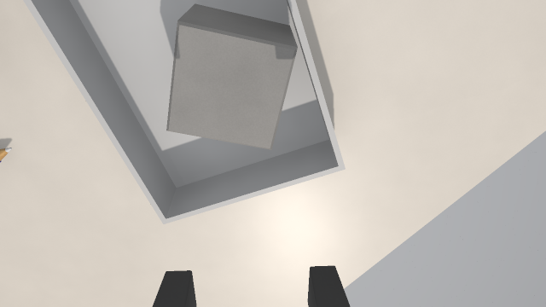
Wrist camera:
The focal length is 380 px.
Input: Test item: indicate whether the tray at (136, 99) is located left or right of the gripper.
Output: Left, as far as I can tell.
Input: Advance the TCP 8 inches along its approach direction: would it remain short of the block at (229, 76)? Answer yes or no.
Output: No.
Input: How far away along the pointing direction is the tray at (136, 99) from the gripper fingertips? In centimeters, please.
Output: I'd say 13.7 centimeters.
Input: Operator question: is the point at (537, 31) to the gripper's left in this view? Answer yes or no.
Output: No.
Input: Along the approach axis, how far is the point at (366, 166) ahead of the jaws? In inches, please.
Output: About 5.4 inches, forward only.
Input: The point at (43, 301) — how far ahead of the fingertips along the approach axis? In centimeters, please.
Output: 14.3 centimeters ahead.
